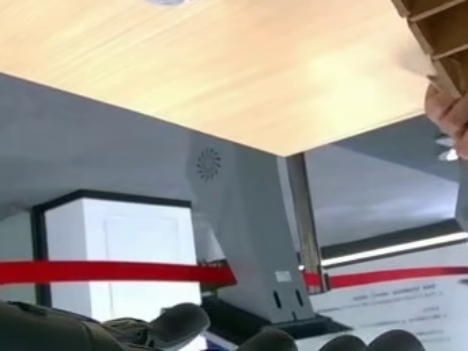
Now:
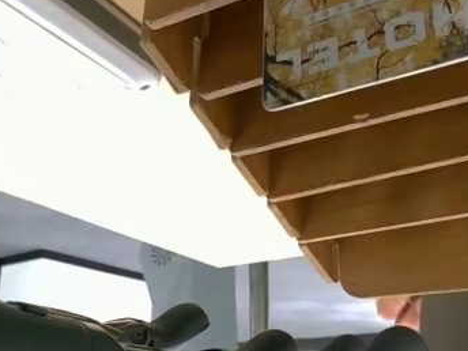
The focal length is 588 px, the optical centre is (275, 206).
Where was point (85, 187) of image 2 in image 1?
[170, 85]
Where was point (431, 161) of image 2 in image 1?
out of view
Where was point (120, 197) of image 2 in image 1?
[201, 92]
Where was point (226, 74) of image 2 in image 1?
out of view
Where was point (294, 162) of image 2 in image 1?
out of view
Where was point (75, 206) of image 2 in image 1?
[159, 107]
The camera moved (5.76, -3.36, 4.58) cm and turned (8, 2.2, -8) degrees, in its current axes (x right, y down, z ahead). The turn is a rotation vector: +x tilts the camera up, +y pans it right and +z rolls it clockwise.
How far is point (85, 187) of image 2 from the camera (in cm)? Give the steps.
Same point in image 1: (170, 85)
Lens distortion: small
Without the rotation = (170, 85) rotated by (-8, -2.2, 8) degrees = (161, 153)
Disparity in x = 161 - 85 = 76 px
Pixels from centre = 161 - 275 = -114 px
Depth = (focal length · move right - pixels from centre · move ahead) / disparity = (588 · 5.76 - (-114) · 4.58) / 76 = (3386.88 - (-522.12)) / 76 = 3909 / 76 = 51.4 cm
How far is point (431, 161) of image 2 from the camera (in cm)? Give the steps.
Same point in image 1: out of view, so can't triangulate
Estimated depth ≈ 18.4 cm
